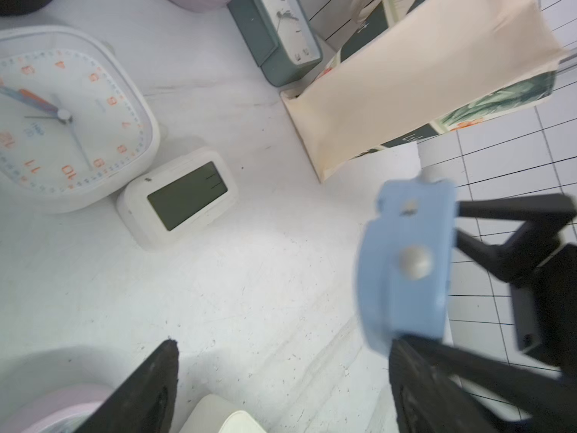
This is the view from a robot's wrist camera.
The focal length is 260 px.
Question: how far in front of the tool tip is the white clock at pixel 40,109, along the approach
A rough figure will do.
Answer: Roughly 9 cm.

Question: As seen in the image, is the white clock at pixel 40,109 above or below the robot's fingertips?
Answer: Above.

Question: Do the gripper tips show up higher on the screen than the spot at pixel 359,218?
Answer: No.

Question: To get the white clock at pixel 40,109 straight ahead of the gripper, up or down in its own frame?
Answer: Up.

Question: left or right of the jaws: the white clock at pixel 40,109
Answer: Left.

